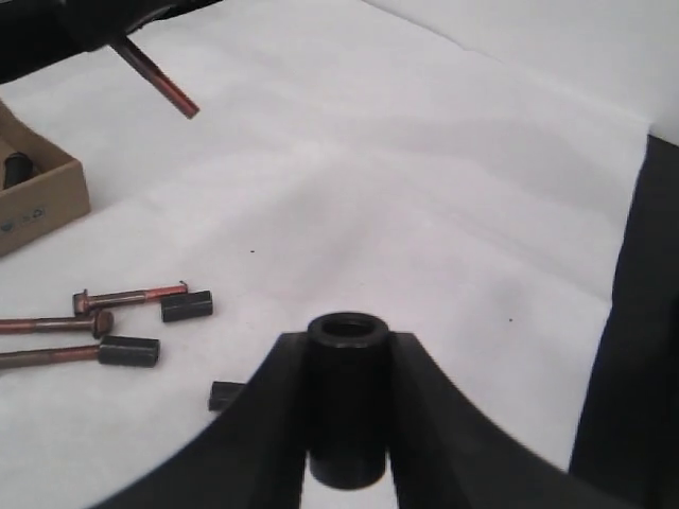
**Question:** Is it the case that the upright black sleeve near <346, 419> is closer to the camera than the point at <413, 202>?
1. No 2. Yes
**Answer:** 2.

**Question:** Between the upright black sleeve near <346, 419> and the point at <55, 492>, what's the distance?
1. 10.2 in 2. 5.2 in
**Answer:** 1.

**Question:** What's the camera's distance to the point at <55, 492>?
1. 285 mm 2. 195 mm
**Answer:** 1.

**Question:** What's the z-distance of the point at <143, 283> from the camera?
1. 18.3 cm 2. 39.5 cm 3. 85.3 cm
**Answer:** 2.

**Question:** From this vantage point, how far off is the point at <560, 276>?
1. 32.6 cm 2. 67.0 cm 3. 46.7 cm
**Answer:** 3.

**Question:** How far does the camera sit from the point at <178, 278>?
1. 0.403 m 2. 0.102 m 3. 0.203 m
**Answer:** 1.

